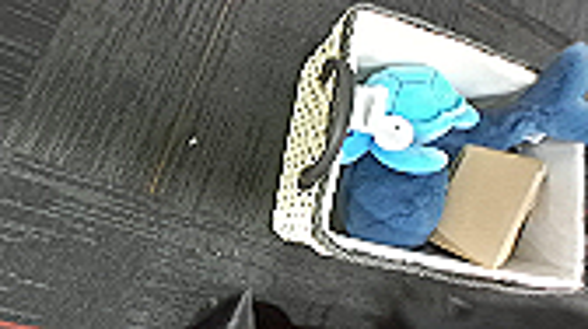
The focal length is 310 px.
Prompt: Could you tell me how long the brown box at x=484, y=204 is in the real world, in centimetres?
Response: ~13.5 centimetres.

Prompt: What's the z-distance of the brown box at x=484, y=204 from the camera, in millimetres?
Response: ~380 millimetres.

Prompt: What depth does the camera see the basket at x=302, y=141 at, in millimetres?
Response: ~430 millimetres.

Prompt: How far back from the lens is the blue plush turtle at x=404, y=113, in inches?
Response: ~15.7 inches.

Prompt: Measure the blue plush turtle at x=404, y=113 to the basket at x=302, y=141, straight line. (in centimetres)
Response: ~13.6 centimetres.

